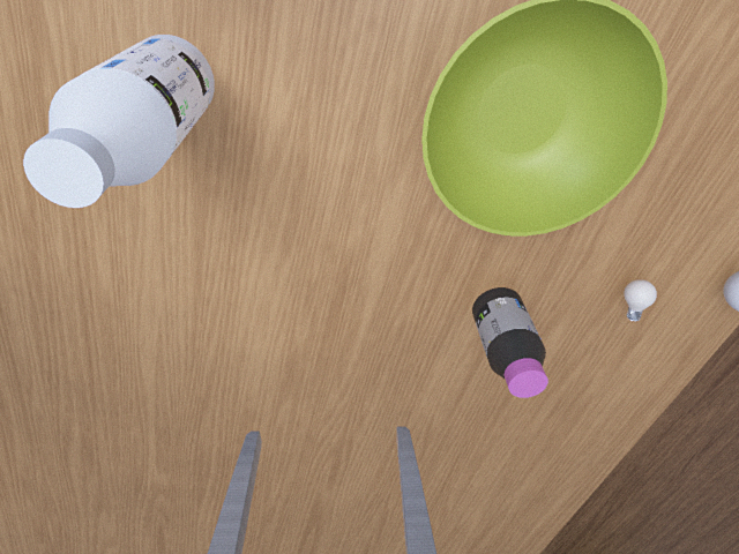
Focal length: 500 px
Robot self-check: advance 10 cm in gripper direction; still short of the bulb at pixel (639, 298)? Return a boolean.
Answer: true
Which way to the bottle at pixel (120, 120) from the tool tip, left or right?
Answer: Left for the bottle at pixel (120, 120).
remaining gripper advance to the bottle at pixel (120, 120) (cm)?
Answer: About 14.2 cm along the axis.
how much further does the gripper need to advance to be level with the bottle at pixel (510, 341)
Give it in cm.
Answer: 20.9 cm from the fingertips.
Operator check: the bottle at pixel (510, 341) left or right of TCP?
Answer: Right, as far as I can tell.
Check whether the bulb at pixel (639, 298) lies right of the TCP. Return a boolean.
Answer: true
